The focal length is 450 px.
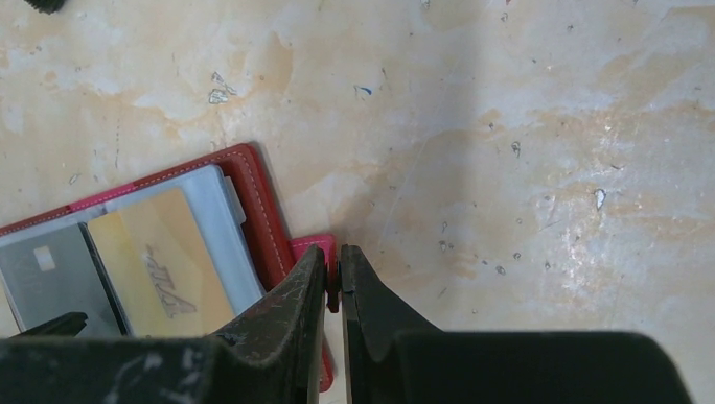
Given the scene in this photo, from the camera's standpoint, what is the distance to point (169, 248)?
0.181m

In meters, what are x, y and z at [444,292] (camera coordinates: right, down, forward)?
(0.032, 0.033, 0.166)

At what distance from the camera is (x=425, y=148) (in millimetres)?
155

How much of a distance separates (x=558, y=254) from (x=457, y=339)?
0.433 ft

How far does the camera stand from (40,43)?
0.618 feet

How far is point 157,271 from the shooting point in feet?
0.609

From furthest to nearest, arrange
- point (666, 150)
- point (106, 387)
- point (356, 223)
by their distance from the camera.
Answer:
point (356, 223), point (666, 150), point (106, 387)

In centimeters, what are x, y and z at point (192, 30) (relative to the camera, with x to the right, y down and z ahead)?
(-6.3, -6.5, 16.8)

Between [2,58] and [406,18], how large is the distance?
0.183 meters

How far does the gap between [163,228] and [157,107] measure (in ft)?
0.161

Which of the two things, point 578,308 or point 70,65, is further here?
point 70,65

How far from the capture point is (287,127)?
167mm

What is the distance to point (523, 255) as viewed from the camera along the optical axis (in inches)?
6.11

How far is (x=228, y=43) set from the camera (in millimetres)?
166

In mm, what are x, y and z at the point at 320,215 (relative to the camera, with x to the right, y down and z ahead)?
(-14, 5, 172)

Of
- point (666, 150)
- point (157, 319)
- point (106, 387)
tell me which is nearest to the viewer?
point (106, 387)

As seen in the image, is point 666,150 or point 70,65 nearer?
point 666,150

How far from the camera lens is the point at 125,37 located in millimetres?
177

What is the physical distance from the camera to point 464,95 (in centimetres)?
14.8

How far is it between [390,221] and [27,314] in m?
0.183

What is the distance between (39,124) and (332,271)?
152 mm

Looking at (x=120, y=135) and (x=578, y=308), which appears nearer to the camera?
(x=578, y=308)

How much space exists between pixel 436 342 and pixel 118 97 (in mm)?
190
